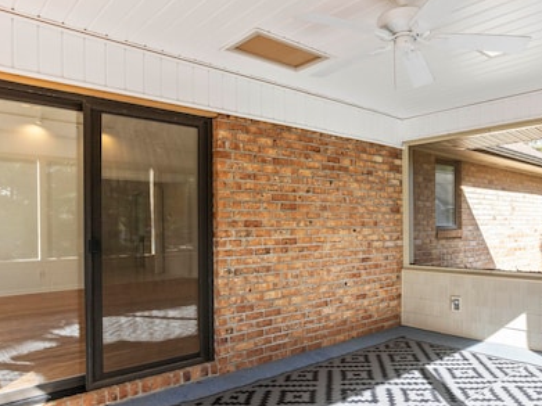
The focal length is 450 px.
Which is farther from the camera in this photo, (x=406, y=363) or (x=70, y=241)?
(x=70, y=241)

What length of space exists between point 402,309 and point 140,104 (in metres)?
3.97

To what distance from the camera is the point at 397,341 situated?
16.1ft

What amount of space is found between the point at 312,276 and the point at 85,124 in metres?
2.55

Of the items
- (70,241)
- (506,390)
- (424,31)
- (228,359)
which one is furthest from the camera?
(70,241)

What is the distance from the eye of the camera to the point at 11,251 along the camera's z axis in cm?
688

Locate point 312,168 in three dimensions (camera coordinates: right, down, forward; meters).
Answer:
(0.46, -0.36, 4.83)

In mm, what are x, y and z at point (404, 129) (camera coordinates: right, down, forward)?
(1748, -958, 5804)

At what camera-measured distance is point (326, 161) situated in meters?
4.97

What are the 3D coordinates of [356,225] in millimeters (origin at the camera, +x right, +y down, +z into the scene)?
(1025, 265, 5267)

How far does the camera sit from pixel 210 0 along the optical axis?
2945 millimetres

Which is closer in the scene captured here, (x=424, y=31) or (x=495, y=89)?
(x=424, y=31)

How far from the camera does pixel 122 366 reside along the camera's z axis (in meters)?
3.63

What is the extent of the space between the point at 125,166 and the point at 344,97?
8.12 feet

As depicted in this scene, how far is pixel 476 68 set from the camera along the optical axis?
12.7ft

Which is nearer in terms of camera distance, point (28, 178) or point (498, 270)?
point (498, 270)

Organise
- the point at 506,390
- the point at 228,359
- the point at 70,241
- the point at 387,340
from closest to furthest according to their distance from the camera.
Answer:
the point at 506,390 → the point at 228,359 → the point at 387,340 → the point at 70,241

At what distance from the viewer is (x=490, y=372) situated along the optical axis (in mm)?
3771

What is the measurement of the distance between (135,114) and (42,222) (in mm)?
3742

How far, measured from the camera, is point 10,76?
3.26 metres

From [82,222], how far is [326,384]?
2.29 m

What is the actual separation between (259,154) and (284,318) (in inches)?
64.2

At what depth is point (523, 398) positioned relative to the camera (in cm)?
316
